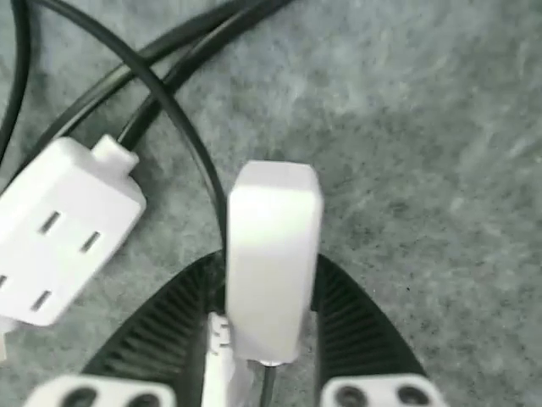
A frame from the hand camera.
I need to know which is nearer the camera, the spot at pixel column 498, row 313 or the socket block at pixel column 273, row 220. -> Looks like the socket block at pixel column 273, row 220.
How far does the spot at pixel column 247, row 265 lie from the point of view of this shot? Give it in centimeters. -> Close to 9.9 centimeters.
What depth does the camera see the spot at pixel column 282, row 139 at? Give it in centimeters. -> Maybe 12.4 centimeters.
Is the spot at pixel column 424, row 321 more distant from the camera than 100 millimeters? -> yes
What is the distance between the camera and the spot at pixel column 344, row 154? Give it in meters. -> Roughly 0.126 meters.
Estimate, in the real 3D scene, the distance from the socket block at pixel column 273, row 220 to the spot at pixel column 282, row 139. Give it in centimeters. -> Close to 4.0 centimeters.
